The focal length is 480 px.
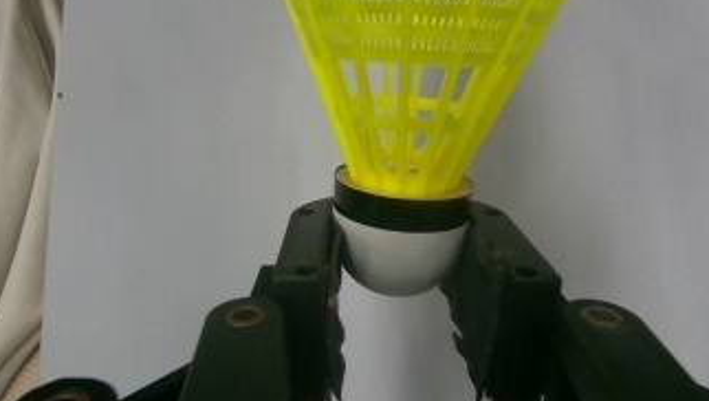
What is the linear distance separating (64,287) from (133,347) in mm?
39

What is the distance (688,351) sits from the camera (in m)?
0.20

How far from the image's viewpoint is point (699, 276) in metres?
0.20

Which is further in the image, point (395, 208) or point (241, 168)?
point (241, 168)

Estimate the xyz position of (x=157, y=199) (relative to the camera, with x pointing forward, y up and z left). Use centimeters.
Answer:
(20.4, 0.0, 8.5)

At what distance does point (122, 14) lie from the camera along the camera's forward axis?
0.22m

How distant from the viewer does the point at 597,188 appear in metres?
0.21

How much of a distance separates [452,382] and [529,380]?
12.9 centimetres

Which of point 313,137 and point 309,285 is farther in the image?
point 313,137

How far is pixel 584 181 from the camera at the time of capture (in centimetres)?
21.0

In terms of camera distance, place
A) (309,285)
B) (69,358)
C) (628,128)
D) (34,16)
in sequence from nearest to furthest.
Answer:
(309,285), (69,358), (628,128), (34,16)

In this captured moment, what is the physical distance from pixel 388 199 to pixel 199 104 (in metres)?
0.16

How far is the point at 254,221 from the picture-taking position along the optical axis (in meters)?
0.20

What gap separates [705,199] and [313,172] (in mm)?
171

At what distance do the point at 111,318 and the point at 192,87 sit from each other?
0.346ft

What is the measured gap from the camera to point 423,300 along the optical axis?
0.20 meters

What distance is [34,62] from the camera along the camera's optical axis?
0.785 feet

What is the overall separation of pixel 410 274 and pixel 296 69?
0.15 meters

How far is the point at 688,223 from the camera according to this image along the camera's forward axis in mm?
207

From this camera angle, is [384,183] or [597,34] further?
[597,34]

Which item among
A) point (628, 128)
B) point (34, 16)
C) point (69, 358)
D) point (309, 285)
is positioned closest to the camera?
point (309, 285)

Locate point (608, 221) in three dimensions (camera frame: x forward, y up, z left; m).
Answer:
(0.206, -0.009, -0.109)

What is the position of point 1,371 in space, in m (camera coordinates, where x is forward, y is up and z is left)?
(0.222, -0.082, 0.169)
